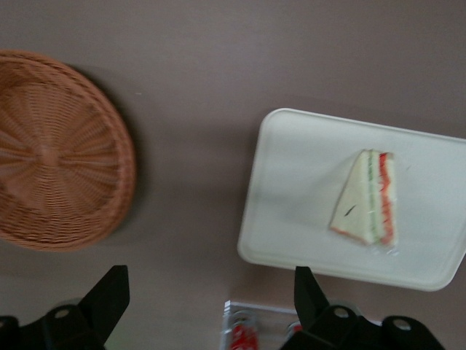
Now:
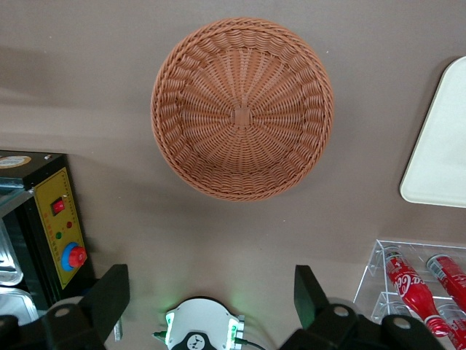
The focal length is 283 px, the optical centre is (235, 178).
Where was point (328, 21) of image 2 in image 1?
[133, 62]
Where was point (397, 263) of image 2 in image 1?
[240, 332]
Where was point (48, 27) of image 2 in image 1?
out of view
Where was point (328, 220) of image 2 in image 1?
[169, 276]
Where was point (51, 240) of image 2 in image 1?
out of view
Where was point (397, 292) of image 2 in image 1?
out of view
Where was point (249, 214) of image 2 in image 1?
[81, 264]
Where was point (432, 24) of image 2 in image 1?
[242, 73]
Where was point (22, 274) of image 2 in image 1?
out of view
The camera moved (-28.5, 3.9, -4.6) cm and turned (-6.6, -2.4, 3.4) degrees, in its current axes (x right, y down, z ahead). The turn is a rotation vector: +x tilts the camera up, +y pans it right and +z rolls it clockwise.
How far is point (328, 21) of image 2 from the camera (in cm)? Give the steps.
In image 1: (133, 62)
Lens distortion: small
Without the rotation = (133, 62) rotated by (6.6, 2.4, -3.4) degrees = (133, 30)
Shift in x = 133 - 328 = -195 px
Pixels from centre = 133 - 235 = -102 px
Depth = (focal length * move right - pixels from centre * move ahead) / shift = (283 * (-28.5) - (-102) * (-4.6)) / (-195) = (-8065.5 - 469.2) / (-195) = -8534.7 / (-195) = 43.8 cm
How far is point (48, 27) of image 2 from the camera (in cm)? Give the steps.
In image 1: out of view, so can't triangulate
Depth by eye: about 46.1 cm
